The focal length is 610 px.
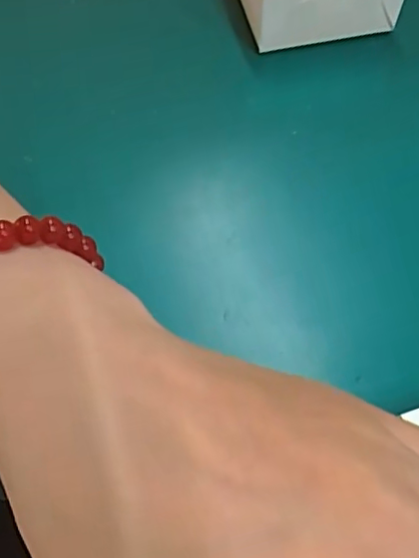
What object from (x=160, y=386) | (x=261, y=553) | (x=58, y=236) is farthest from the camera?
(x=58, y=236)

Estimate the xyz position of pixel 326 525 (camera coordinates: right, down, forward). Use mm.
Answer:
(22, 47, 117)

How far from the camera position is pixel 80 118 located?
0.838 metres

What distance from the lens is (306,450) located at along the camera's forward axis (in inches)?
5.12

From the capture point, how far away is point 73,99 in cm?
80.8

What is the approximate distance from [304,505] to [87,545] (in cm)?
4.4

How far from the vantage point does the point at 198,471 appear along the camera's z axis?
0.400 ft

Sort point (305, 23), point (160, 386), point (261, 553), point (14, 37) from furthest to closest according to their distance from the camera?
1. point (14, 37)
2. point (305, 23)
3. point (160, 386)
4. point (261, 553)

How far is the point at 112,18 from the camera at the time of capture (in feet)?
2.363

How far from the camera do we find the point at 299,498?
0.397ft

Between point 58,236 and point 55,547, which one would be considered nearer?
point 55,547

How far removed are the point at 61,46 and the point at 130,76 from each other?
0.096m

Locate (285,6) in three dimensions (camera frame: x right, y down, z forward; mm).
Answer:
(38, -138, 305)

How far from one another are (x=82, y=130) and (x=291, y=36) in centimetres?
57.5

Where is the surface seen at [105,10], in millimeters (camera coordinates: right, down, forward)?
(-125, -323, 713)

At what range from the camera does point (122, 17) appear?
0.714 m

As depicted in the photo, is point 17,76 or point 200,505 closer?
point 200,505

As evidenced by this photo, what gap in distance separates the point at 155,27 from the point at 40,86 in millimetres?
199

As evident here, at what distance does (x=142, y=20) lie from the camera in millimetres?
712

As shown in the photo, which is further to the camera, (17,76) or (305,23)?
(17,76)

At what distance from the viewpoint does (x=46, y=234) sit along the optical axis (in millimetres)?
170

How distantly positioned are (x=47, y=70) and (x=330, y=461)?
77.1 cm

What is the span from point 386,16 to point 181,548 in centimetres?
30.1
